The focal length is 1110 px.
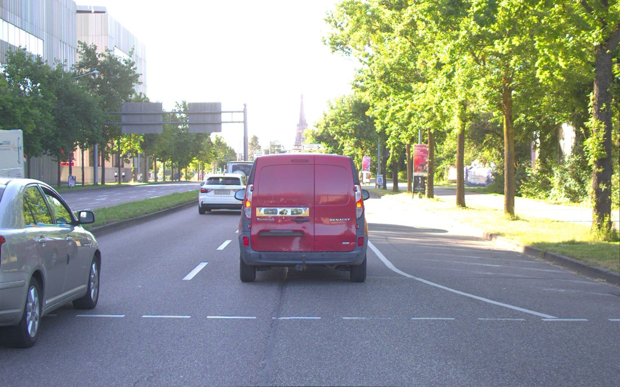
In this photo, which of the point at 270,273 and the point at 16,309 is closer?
the point at 16,309

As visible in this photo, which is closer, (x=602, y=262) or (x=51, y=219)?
(x=51, y=219)

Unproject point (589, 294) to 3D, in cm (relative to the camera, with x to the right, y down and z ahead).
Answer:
(366, 136, 1440)

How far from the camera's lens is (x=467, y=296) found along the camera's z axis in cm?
1405

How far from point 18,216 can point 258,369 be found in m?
2.76

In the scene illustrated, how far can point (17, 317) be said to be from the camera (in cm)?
879

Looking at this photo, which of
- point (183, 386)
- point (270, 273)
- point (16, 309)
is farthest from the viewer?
point (270, 273)

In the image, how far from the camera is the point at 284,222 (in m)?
14.2

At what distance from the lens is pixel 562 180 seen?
48572 millimetres

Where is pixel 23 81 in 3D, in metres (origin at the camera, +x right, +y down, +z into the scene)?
(-17.88, -6.75, 69.64)

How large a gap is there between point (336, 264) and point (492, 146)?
186 ft

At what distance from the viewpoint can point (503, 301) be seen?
44.3 ft

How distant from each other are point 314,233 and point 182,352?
4926 millimetres

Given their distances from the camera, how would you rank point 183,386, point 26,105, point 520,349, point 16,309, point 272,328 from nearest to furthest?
point 183,386
point 16,309
point 520,349
point 272,328
point 26,105

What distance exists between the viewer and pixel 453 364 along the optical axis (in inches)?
363

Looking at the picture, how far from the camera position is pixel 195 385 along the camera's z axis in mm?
8186

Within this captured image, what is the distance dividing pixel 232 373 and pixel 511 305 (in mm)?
5374

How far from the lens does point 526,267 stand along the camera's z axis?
60.8 ft

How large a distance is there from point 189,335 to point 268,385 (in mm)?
2405

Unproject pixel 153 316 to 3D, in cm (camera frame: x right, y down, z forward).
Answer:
(-165, 135, 1182)

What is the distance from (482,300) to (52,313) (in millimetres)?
5839

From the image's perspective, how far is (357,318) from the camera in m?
11.8

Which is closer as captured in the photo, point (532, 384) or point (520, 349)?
point (532, 384)
